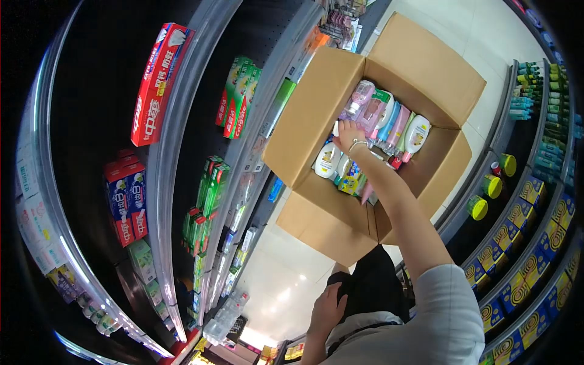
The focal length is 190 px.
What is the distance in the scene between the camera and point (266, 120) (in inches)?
26.02

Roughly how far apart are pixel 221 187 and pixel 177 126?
330mm

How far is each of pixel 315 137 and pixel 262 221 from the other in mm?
1043

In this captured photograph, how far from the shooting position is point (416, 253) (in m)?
0.217

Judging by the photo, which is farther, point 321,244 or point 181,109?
point 321,244

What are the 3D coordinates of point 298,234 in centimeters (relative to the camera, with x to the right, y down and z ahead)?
(-1.3, 15.9, 57.7)

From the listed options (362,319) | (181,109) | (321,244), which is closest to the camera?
(181,109)

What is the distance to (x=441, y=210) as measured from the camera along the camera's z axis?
3.524ft

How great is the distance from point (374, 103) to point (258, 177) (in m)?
0.601

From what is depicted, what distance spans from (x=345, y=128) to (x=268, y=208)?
2.955 ft

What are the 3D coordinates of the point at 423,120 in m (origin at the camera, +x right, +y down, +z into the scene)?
(0.402, -0.214, 0.507)

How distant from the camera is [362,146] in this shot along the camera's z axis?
48.3cm

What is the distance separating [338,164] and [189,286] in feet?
3.574

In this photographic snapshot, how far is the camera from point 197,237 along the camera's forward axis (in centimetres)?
58.7

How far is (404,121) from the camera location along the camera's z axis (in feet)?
1.802

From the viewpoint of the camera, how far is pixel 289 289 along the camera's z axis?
5.176 metres

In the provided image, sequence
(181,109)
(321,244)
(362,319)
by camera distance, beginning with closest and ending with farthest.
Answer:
(181,109)
(362,319)
(321,244)

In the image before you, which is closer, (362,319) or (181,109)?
(181,109)

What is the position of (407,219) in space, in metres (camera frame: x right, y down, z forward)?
(0.168, 0.057, 0.264)

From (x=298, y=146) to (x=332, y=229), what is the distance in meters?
0.248

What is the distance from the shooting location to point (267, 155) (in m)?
0.542

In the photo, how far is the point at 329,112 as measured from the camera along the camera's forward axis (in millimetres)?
417
